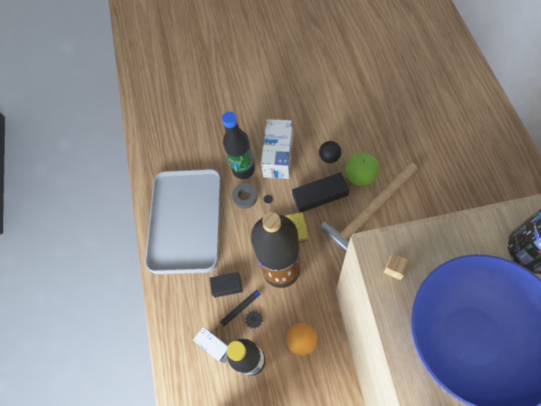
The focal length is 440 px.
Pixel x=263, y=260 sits 82 cm from the camera.
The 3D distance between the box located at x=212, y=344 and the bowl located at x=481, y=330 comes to 52 cm.
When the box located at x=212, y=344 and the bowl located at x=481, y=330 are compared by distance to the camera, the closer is the bowl.
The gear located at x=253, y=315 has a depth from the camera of 97 cm.
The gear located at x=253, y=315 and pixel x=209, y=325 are 10 cm apart.
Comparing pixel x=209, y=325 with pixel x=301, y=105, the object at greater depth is pixel x=301, y=105.
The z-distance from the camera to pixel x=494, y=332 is 58 cm.
